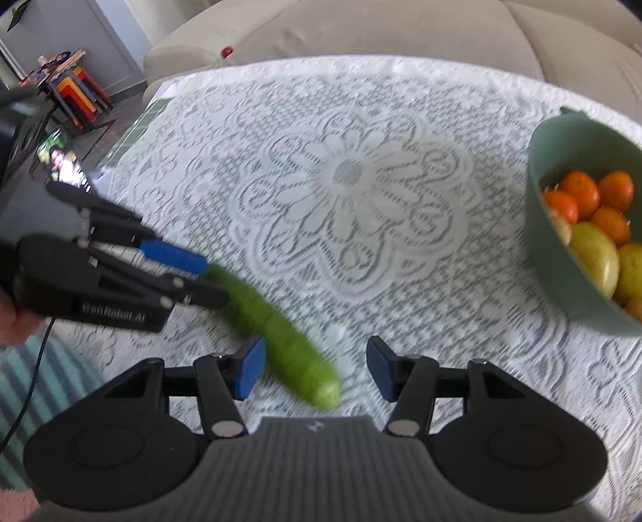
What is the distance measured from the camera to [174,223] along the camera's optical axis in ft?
1.07

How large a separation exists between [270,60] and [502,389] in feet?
2.16

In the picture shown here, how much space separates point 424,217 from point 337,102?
0.701 ft

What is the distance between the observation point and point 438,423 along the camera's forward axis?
0.17 m

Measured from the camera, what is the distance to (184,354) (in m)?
0.25

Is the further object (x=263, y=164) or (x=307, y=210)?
(x=263, y=164)

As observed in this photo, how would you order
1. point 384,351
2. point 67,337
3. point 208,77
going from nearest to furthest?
1. point 384,351
2. point 67,337
3. point 208,77

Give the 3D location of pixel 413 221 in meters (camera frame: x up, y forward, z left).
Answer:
(0.042, 0.250, -0.085)

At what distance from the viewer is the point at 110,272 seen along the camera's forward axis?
0.12m

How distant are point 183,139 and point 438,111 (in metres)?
0.38

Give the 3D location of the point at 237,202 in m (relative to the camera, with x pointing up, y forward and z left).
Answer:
(0.072, 0.311, 0.084)

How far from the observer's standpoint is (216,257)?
28.5cm

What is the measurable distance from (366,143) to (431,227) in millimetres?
123

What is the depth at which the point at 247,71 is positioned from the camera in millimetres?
475

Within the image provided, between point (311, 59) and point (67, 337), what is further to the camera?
point (311, 59)

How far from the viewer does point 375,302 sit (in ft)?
0.75

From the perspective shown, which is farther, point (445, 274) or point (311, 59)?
point (311, 59)

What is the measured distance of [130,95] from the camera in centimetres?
183.6

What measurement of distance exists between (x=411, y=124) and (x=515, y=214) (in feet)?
0.52

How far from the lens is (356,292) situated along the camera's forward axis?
0.773 ft

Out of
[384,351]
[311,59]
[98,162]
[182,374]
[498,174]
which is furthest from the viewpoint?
[98,162]

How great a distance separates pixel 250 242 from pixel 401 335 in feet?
0.53

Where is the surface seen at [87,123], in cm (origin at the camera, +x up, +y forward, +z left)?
(124.0, 176.8, 193.5)
